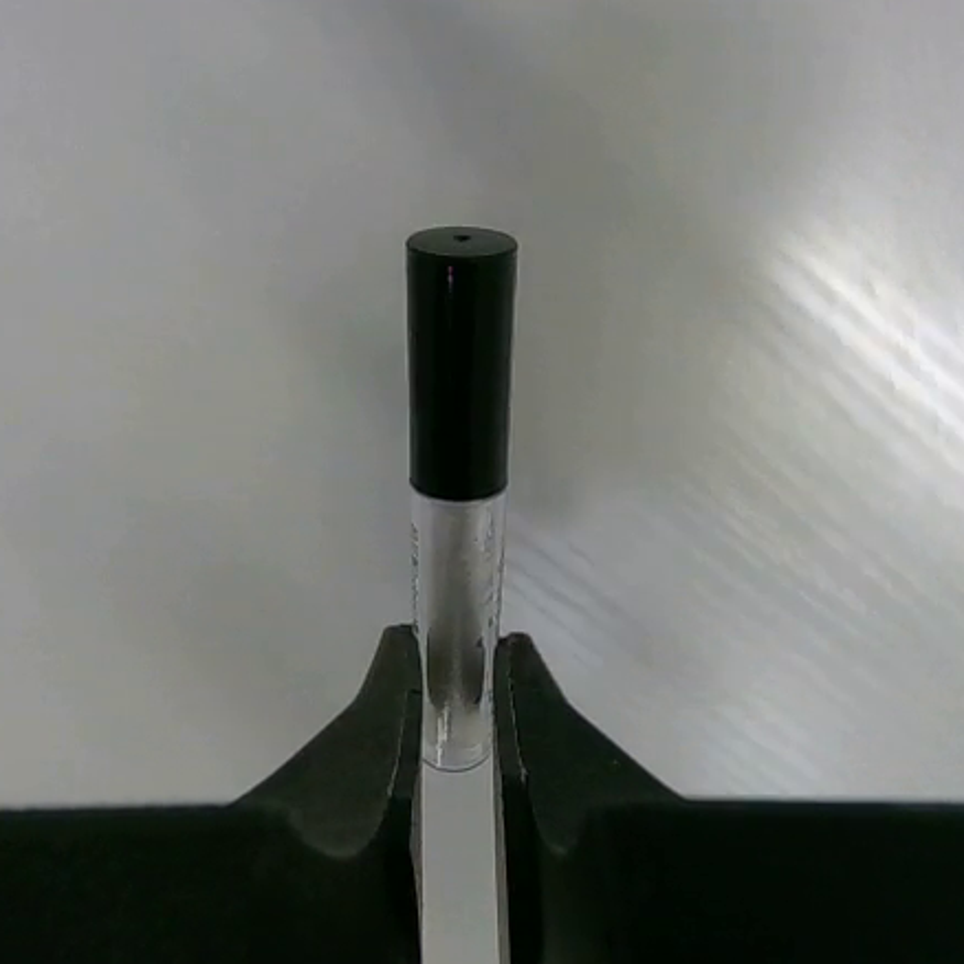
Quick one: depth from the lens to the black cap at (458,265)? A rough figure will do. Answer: 10 cm
